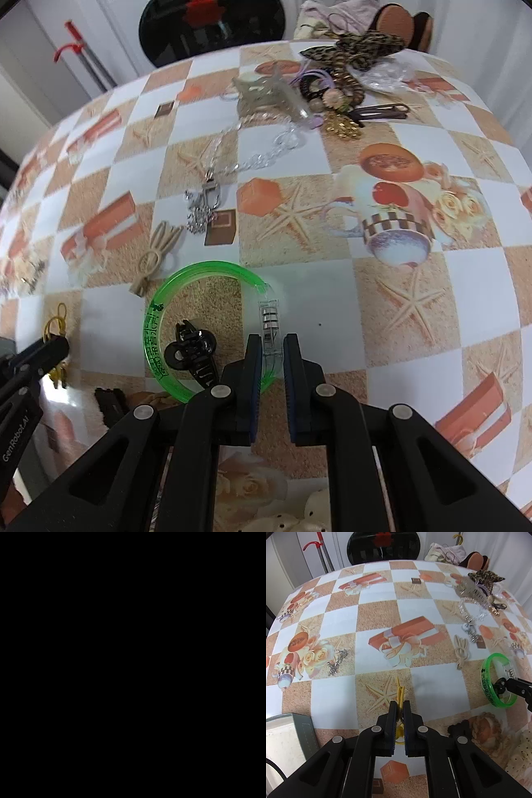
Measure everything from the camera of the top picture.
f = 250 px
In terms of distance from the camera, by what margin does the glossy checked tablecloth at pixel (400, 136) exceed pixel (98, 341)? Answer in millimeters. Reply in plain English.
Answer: By about 24 millimeters.
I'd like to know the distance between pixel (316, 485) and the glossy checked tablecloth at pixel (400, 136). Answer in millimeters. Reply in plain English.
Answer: It comes to 261 millimeters.
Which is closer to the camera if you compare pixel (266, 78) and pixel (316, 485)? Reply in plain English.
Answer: I'd say pixel (316, 485).
